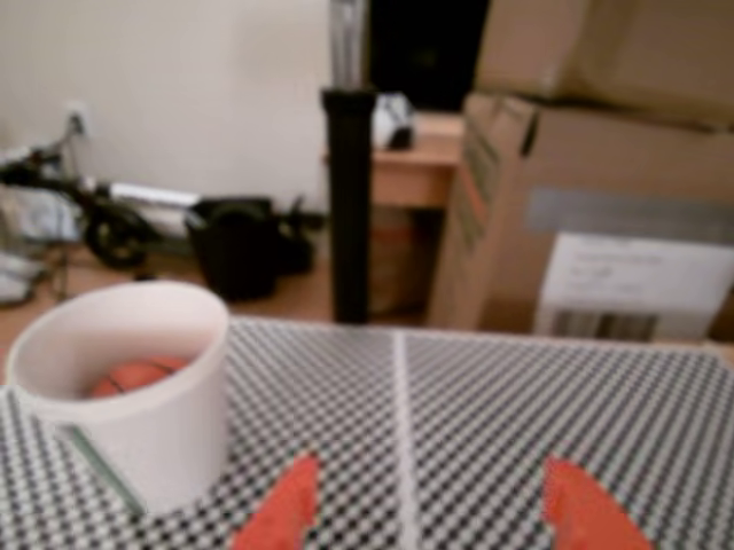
> Which has the larger distance to the camera, the dark post seen at column 349, row 206 or the basketball seen at column 135, row 375?
dark post
> Any idea how far the basketball seen at column 135, row 375 is from the dark post seen at column 349, row 206, in cm? Leave out the unit.
18.0
> Measure how far the spot at pixel column 406, row 424 and the spot at pixel column 684, row 484 are from each other. Use cm. Leave out the unit.
17.2
